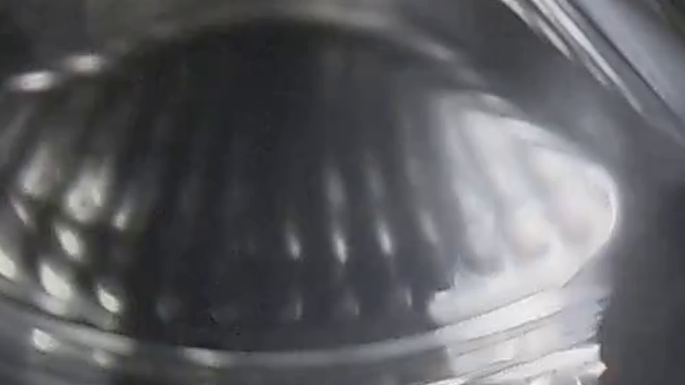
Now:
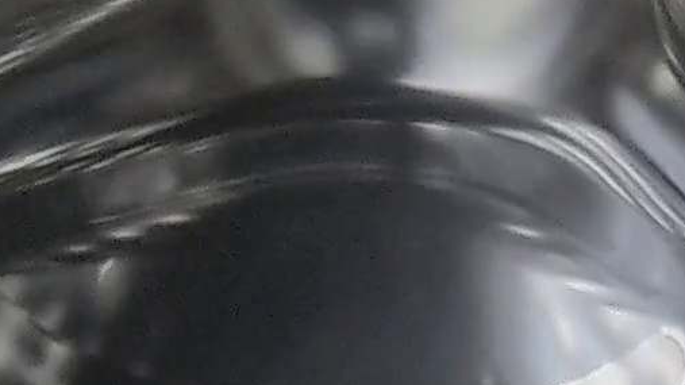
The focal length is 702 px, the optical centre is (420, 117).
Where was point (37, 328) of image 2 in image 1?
out of view
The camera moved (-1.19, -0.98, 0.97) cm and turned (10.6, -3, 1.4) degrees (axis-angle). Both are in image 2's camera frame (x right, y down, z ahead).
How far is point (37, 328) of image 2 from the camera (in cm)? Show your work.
In image 1: out of view, so can't triangulate
Estimated depth ≈ 22.8 cm
